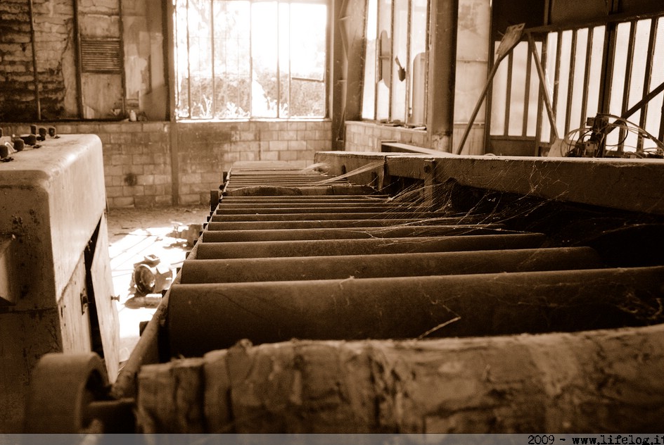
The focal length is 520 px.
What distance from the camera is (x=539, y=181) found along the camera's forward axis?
1.81 m

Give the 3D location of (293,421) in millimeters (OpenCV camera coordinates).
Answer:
(-59, 305, 802)

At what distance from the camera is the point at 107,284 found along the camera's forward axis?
13.9ft

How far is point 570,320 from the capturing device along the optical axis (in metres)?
1.28

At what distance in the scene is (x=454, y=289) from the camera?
1305mm

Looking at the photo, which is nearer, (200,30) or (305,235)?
(305,235)

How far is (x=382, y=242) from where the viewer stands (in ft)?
6.29

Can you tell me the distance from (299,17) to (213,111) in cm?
260

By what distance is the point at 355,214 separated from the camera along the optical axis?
8.67 feet

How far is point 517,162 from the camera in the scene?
76.1 inches

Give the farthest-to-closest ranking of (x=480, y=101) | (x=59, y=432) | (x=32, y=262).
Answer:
1. (x=480, y=101)
2. (x=32, y=262)
3. (x=59, y=432)

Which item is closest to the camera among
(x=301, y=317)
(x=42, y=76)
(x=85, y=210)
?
(x=301, y=317)

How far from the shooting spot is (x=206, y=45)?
1020 cm

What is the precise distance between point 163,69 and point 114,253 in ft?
14.3

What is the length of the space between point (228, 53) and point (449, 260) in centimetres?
967

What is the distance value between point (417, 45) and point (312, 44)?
3.29 meters

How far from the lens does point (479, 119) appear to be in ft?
24.5

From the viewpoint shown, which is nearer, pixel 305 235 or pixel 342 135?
pixel 305 235

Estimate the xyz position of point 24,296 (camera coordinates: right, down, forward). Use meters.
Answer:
(-1.20, 0.29, 2.03)

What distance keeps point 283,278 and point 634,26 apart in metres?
5.65

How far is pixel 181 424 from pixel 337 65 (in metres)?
10.8

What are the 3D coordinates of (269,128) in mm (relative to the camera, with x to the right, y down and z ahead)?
(-1288, -1919, 10699)
